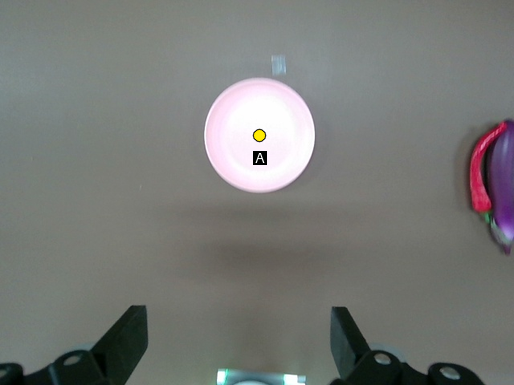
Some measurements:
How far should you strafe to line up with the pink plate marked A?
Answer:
1.0 cm to the right
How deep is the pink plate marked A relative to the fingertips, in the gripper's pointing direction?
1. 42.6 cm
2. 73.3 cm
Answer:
1. 42.6 cm
